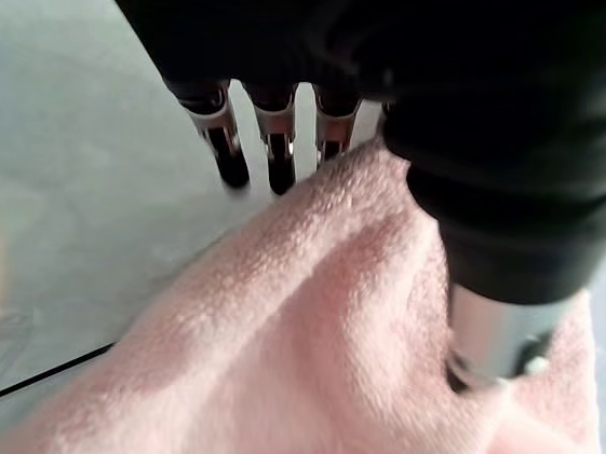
- what is the distance from camera to the spot at pixel column 37, row 274 minus the distance to the spot at pixel column 598, row 252
Round it.
- Around 15 cm.
- How far off is the spot at pixel column 523, row 289 from whoever took this picture? Round it.
- Around 7 cm.
- what is distance of the spot at pixel column 27, row 450 to the camera
Round it.
- Around 14 cm.
- Taking depth into account, what's the distance between the spot at pixel column 27, row 450 and the spot at pixel column 523, row 289? Round it.
- Around 19 cm.
